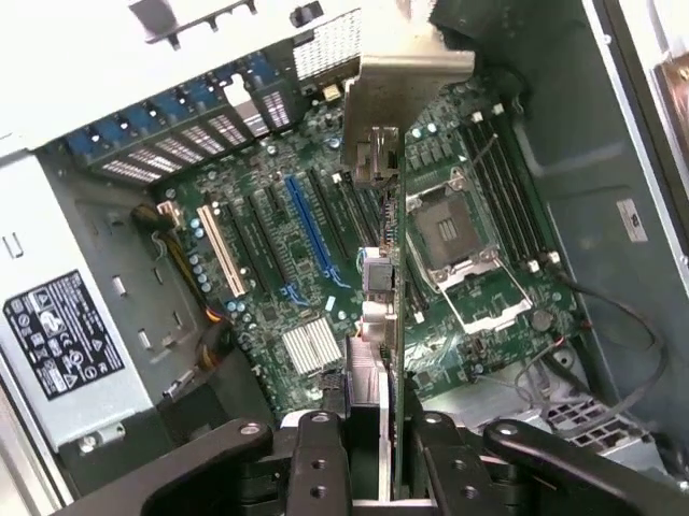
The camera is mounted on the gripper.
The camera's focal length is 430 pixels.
> which one closer to camera, pixel (395, 86) or pixel (564, 176)?
pixel (395, 86)
> is the motherboard at (268, 247) closer than 200 mm to the camera
nope
> How far back from the lens is pixel (25, 434), in mm? Leave out the unit.
246
